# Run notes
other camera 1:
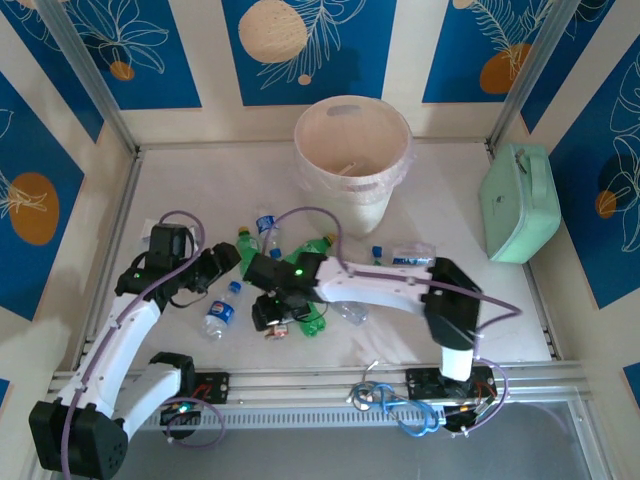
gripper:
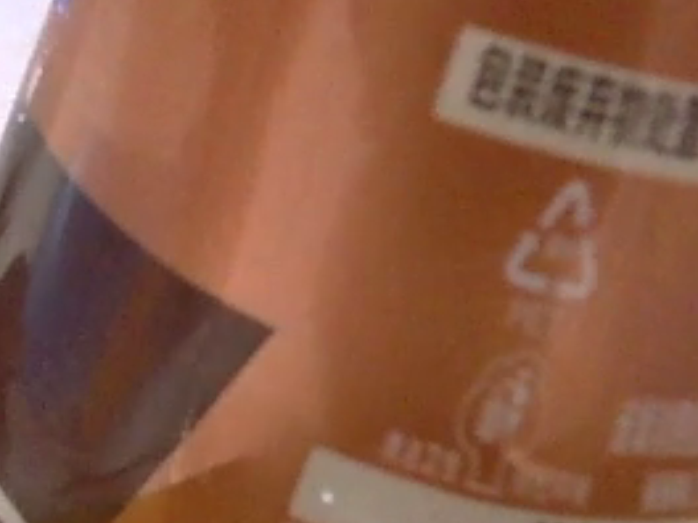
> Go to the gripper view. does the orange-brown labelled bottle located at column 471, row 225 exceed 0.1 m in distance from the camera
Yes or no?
no
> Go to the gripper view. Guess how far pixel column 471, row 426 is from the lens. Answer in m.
0.045
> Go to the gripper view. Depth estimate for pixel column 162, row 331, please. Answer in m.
0.047
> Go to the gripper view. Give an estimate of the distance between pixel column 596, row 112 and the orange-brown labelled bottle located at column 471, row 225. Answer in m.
0.007
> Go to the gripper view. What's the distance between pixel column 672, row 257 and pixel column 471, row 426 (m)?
0.011
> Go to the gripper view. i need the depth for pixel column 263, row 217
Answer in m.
0.045
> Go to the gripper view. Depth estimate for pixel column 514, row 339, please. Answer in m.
0.044
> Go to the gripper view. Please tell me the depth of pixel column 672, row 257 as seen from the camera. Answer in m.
0.044
